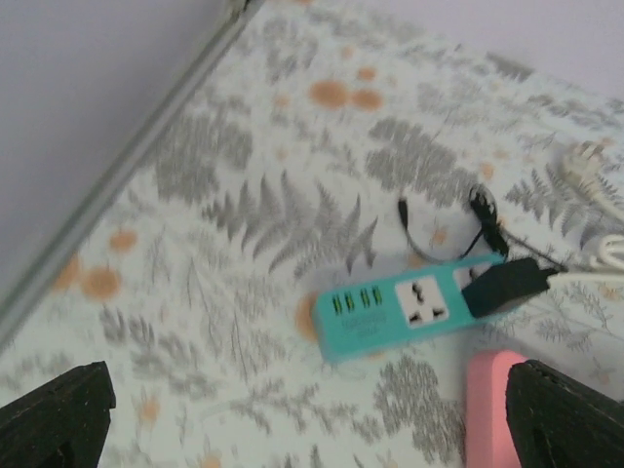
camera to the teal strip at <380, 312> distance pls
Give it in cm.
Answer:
31.1 cm
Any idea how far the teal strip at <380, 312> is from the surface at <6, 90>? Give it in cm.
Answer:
30.5 cm
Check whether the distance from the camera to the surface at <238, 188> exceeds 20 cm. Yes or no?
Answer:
yes
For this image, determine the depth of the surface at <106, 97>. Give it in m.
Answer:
0.383 m
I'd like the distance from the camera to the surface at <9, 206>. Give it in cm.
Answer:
32.0 cm
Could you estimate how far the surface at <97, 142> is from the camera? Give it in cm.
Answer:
38.6 cm
